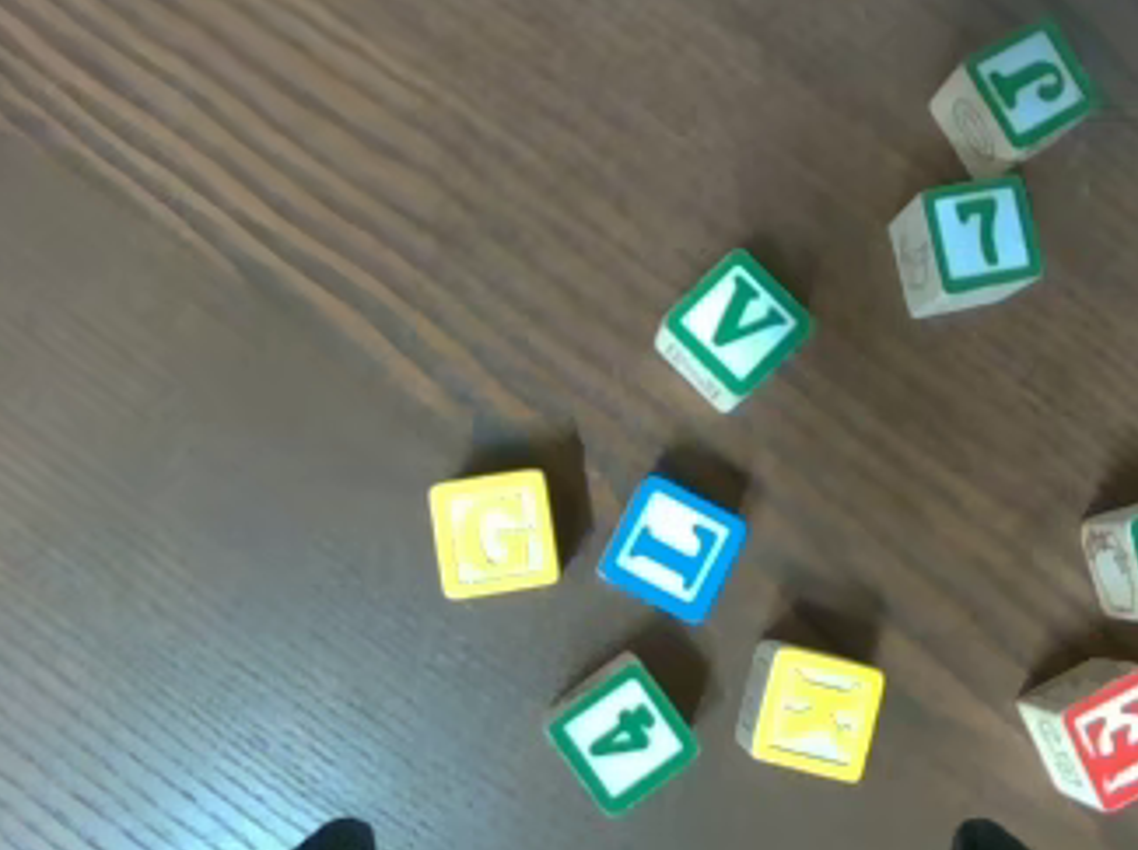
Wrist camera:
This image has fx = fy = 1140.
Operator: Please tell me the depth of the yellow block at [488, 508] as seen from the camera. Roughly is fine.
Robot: 295 millimetres
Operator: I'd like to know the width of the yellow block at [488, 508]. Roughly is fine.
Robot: 30 millimetres
